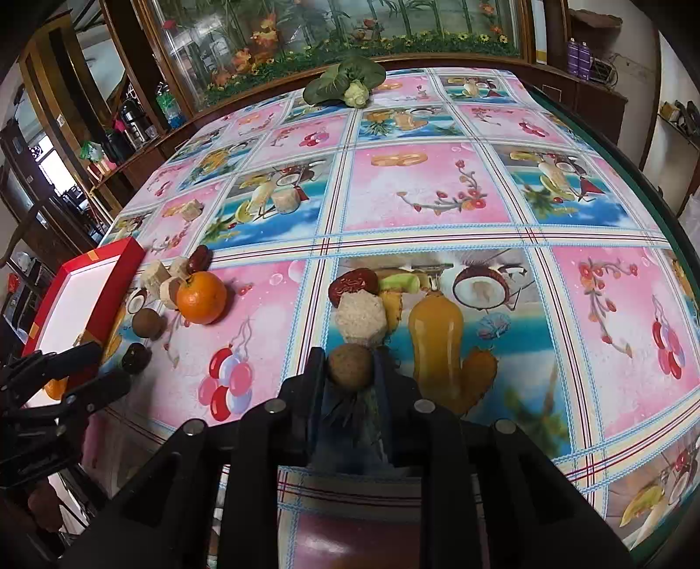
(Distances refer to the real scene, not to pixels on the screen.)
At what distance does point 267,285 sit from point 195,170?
346mm

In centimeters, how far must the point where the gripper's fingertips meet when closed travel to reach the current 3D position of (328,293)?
4.0

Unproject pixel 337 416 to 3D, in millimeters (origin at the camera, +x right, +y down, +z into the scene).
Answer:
(-5, 59, 115)

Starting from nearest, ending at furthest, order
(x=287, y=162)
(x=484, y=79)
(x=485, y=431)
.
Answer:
(x=485, y=431) → (x=287, y=162) → (x=484, y=79)

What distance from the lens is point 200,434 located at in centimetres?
6.1

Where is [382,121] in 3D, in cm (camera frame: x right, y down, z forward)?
(4.6, -21.7, 30.0)

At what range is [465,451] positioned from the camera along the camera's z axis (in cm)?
5.5

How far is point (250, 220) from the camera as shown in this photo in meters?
0.23

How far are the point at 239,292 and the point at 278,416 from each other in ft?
0.40

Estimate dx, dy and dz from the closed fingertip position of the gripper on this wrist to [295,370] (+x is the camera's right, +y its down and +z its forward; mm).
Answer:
(-28, 6, 5)

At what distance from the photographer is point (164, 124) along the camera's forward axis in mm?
1082

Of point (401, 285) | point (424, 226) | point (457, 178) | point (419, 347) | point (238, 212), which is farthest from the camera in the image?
point (238, 212)

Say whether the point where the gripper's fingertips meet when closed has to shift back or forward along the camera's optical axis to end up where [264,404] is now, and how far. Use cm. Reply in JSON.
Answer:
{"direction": "back", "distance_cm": 5.1}

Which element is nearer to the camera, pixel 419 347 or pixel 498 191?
pixel 419 347

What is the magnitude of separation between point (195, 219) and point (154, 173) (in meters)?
0.34

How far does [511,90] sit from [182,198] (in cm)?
58.6

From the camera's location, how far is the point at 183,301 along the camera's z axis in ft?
0.49

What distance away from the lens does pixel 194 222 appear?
10.15 inches

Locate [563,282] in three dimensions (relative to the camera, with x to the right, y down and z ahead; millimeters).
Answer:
(131, -4, 125)

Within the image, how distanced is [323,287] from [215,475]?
12.1 cm

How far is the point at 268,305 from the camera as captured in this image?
164mm

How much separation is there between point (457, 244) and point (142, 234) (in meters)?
0.38

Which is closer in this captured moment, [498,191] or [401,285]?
[401,285]

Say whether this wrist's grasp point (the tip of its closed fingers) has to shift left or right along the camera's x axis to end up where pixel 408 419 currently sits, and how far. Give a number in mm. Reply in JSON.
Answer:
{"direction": "right", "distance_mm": 18}

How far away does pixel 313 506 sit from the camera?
0.09 meters

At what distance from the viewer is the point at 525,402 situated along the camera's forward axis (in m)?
0.10
